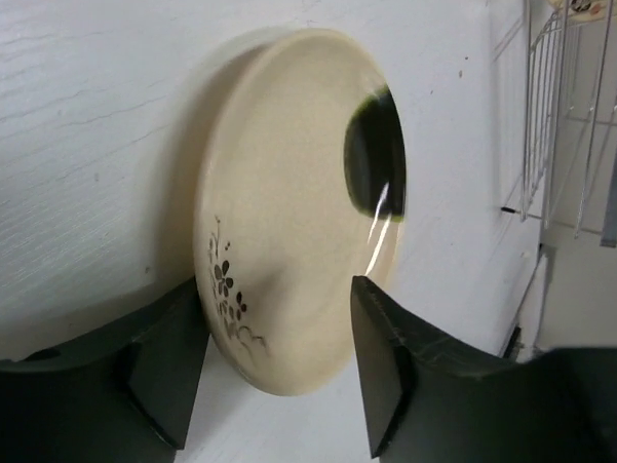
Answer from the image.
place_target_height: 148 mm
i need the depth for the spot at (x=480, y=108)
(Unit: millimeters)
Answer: 370 millimetres
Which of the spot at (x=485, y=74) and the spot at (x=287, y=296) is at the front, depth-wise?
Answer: the spot at (x=287, y=296)
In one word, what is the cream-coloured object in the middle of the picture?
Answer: Plate
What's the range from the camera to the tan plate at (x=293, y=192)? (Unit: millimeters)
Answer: 170 millimetres
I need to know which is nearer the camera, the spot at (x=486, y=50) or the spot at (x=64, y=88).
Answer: the spot at (x=64, y=88)
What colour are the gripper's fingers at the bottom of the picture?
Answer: Black
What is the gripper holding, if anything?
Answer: The gripper's fingers are apart and it does not appear to be holding anything.
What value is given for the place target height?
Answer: The place target height is given as 148 mm.
